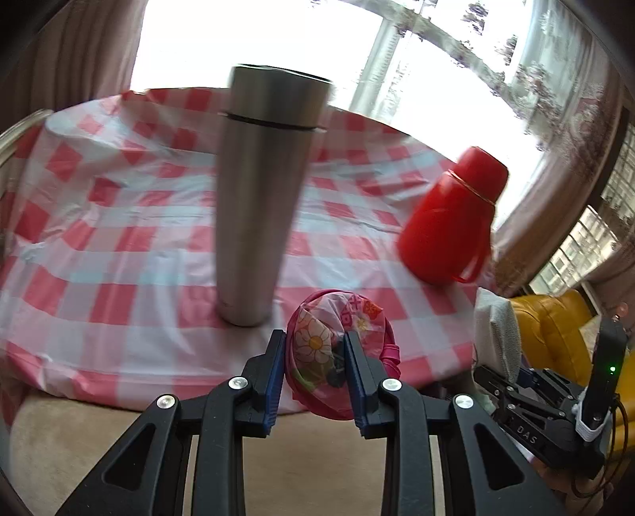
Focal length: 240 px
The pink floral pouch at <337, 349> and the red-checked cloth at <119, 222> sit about 0.369m from each other.
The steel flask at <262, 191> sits 0.135m from the camera.
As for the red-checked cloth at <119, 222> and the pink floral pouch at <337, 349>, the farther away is the red-checked cloth.
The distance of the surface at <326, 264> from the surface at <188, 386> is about 0.230m.
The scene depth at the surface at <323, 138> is 0.559m.
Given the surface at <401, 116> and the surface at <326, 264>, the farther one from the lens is the surface at <401, 116>.
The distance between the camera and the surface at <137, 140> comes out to 0.351m.
